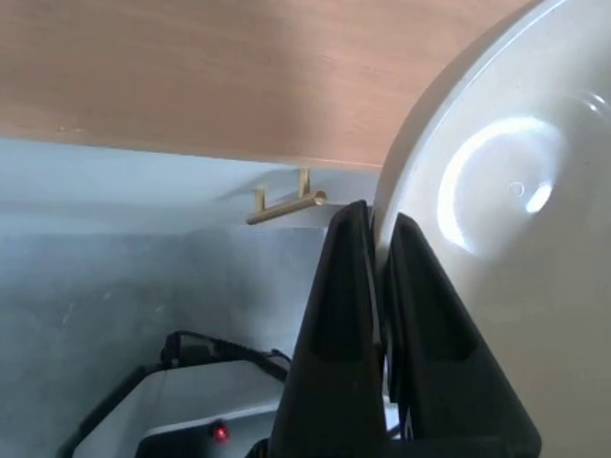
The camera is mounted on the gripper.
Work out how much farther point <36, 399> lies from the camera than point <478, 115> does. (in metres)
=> 0.635
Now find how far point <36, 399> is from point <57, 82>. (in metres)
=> 0.752
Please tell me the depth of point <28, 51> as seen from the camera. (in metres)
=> 0.190
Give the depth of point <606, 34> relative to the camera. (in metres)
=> 0.126
